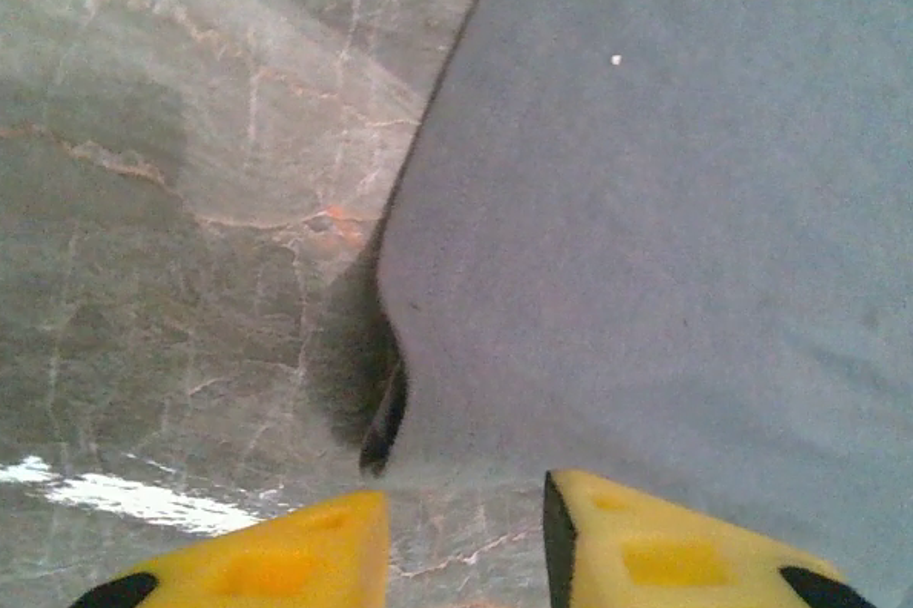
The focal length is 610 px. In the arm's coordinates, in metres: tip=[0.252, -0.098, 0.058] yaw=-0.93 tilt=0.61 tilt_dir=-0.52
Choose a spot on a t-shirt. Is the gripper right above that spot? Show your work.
T-shirt: at (680, 186)
Going straight down, the gripper lands at: (349, 397)
Gap right in the picture ≈ 0.102 m
Gap up in the picture ≈ 0.041 m
Picture right, in the arm's axes = (cos(yaw), sin(yaw)) = (cos(-0.93), sin(-0.93)) = (0.598, -0.802)
Picture up, in the arm's axes = (-sin(yaw), cos(yaw)) = (0.802, 0.598)
Move = gap right * picture right + gap up * picture up = 0.102 * (0.598, -0.802) + 0.041 * (0.802, 0.598) = (0.094, -0.057) m
Target = tip + move = (0.252, -0.098) + (0.094, -0.057) = (0.346, -0.155) m
Distance to move = sqrt(0.094^2 + (-0.057)^2) = 0.110 m
Lined up (within 0.02 m)? 0.110 >= 0.02, so no
